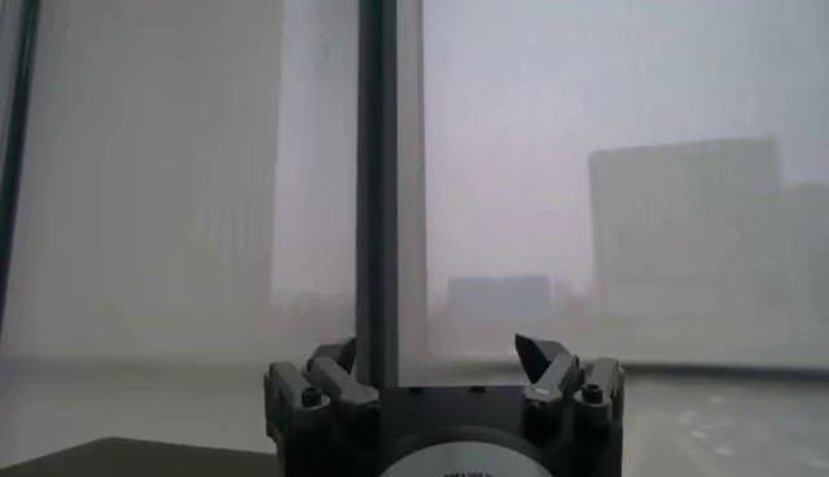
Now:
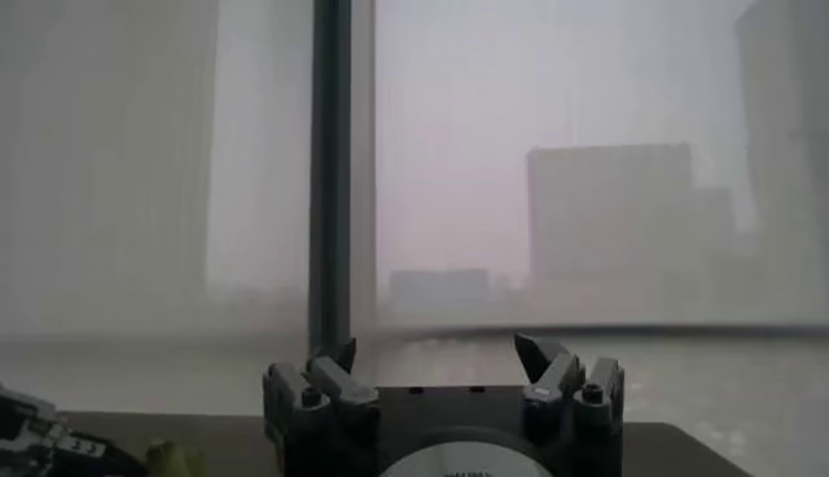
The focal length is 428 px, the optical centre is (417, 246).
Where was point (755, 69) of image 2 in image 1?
out of view
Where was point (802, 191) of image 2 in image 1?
out of view
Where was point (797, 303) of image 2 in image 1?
out of view
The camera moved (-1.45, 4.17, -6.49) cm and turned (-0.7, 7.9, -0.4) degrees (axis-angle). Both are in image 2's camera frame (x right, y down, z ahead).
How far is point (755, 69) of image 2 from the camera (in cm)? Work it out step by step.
Match in image 1: out of view, so can't triangulate
Depth by eye ≈ 95.2 cm
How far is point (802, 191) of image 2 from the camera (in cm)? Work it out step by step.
Match in image 1: out of view, so can't triangulate
Depth by eye ≈ 93.0 cm
